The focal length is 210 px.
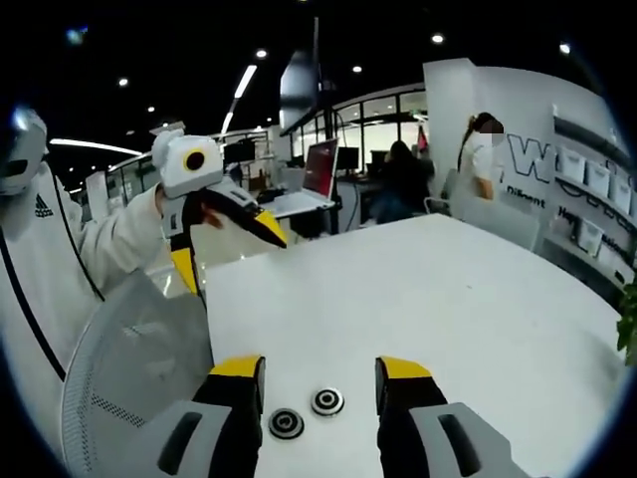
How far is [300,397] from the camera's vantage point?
24.7 centimetres

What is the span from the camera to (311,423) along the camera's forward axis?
21.0 centimetres

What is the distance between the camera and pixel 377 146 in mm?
3197

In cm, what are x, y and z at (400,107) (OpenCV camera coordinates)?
(126.3, -232.7, 256.7)

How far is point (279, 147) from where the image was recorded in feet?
14.27

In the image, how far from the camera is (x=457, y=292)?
443mm

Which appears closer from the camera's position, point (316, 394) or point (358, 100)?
point (316, 394)

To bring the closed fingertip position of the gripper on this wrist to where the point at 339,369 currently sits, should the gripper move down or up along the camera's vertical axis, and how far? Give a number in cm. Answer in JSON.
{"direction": "down", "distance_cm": 11.8}

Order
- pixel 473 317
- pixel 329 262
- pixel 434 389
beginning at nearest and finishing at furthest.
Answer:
1. pixel 434 389
2. pixel 473 317
3. pixel 329 262

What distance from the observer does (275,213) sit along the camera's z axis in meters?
0.70

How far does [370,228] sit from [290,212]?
342mm

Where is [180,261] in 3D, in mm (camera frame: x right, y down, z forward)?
(-148, 8, 188)

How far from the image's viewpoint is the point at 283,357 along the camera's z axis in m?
0.32

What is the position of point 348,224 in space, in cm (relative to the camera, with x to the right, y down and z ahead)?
(29.4, -30.8, 218.2)

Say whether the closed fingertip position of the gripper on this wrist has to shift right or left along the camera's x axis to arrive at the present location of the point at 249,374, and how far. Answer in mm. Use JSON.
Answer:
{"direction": "left", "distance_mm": 37}

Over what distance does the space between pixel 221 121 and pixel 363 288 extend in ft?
16.20

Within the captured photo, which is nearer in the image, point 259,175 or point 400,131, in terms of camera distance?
point 400,131

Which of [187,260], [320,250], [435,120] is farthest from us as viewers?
[435,120]

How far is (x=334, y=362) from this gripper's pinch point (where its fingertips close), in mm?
211

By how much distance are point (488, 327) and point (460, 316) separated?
0.244 ft

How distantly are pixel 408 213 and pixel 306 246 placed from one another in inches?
65.35

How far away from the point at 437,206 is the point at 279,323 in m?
2.06

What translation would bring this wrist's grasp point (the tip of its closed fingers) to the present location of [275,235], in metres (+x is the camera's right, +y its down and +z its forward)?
(-0.053, -0.082, 0.098)

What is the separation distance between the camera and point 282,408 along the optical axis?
21.7 cm

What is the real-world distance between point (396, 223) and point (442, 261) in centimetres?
36.3

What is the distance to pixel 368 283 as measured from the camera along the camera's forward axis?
50.2 centimetres
